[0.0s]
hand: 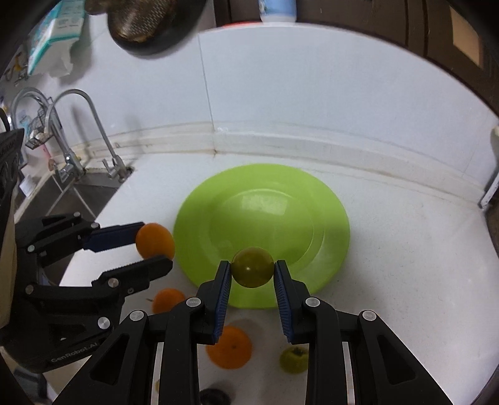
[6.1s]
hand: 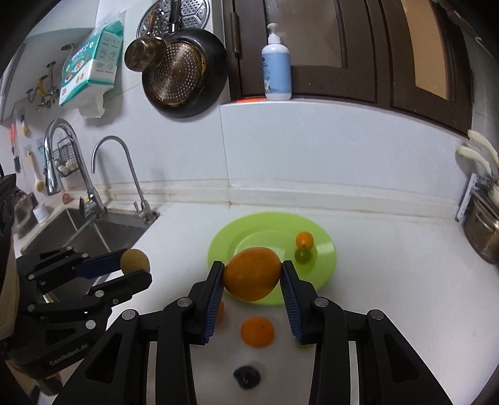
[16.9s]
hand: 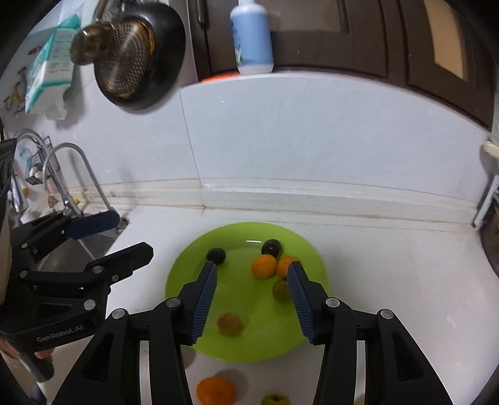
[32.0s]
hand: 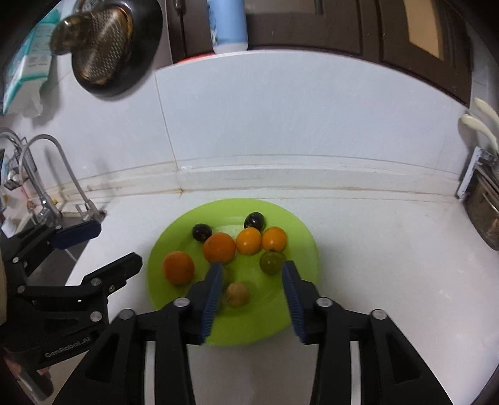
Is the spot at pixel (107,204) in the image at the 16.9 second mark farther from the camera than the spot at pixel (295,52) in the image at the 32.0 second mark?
yes
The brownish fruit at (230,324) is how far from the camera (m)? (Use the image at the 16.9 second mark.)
0.186 meters
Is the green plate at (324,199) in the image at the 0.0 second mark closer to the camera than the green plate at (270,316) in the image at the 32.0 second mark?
no
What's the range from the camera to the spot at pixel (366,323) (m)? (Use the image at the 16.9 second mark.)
0.062 meters
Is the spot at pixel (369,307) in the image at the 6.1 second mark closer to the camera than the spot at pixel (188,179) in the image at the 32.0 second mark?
yes
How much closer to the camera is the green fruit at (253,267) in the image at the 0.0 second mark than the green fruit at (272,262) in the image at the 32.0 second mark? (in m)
0.097 meters
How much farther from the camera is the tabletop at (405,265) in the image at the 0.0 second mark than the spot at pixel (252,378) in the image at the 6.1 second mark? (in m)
0.040 meters
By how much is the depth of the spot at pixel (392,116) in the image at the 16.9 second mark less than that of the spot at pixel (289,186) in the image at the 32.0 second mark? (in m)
0.138 meters
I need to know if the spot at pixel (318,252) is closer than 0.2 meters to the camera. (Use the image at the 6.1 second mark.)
no
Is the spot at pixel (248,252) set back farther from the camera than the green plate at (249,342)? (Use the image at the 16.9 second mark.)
yes
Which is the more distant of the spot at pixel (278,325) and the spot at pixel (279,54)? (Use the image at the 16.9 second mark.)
the spot at pixel (279,54)
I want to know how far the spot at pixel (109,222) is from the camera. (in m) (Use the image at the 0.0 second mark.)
0.270 meters
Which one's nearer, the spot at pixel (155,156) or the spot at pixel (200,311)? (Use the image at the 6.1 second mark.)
the spot at pixel (200,311)
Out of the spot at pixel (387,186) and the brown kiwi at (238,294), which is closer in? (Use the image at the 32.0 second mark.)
the brown kiwi at (238,294)
